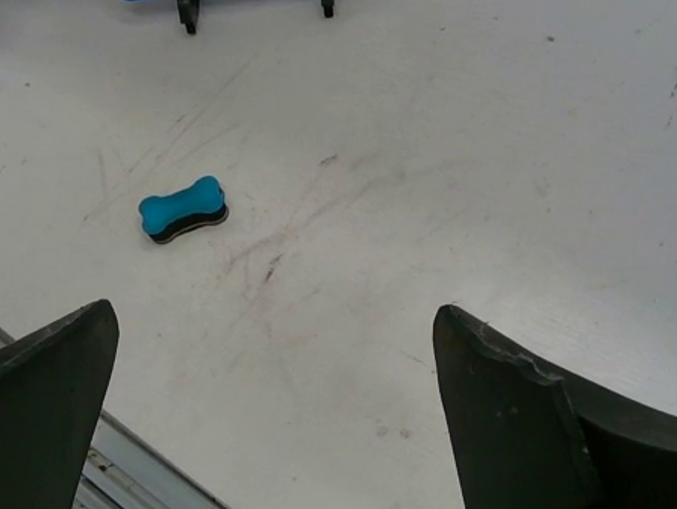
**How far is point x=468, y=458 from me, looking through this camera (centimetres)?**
Approximately 12.5 centimetres

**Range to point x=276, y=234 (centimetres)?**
Approximately 49.4 centimetres

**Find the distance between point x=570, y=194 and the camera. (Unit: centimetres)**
Approximately 47.8 centimetres

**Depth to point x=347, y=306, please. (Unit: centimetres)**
Approximately 45.8 centimetres

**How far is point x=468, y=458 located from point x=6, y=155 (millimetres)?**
Approximately 591 millimetres

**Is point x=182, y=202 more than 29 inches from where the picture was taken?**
No

